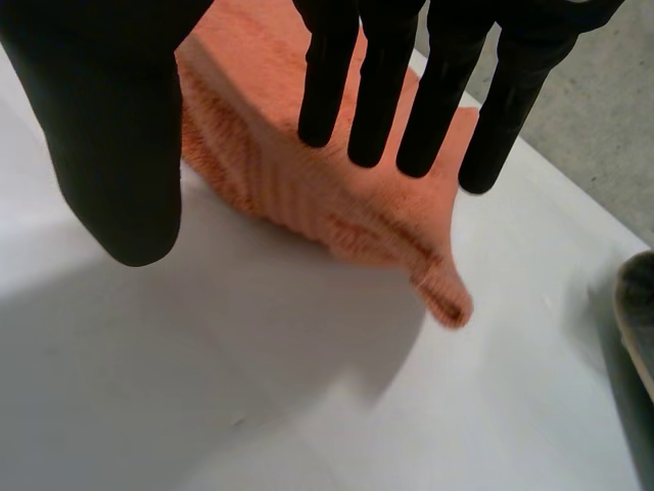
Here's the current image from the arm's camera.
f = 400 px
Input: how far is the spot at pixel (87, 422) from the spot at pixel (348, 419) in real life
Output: 6.5 centimeters
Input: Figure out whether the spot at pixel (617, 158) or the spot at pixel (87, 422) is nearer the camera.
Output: the spot at pixel (87, 422)
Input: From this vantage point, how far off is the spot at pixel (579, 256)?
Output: 31.8 centimeters
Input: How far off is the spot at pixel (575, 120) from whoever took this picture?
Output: 50.5 centimeters
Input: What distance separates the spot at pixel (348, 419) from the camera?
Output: 11.4 centimeters
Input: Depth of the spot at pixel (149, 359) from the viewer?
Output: 9.8 centimeters
